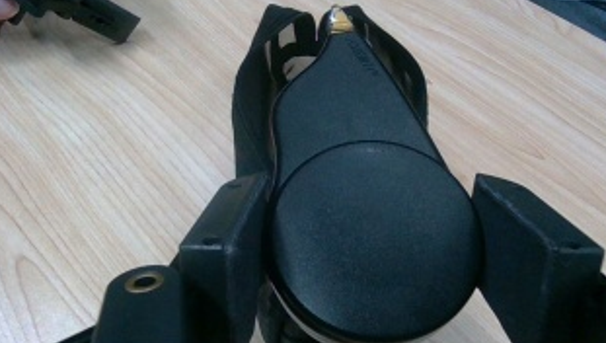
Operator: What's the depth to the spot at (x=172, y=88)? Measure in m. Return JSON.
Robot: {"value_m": 0.301}
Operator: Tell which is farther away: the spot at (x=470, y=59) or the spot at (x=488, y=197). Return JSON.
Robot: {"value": "spot at (x=470, y=59)"}
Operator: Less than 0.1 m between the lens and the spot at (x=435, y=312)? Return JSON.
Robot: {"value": true}
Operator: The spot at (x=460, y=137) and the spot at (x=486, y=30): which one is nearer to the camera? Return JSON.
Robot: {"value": "spot at (x=460, y=137)"}
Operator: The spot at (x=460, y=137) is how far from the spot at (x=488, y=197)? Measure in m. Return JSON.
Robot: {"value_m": 0.215}
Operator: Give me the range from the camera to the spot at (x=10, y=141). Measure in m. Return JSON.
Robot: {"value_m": 0.263}
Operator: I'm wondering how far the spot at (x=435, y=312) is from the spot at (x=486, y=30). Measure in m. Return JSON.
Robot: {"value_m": 0.364}
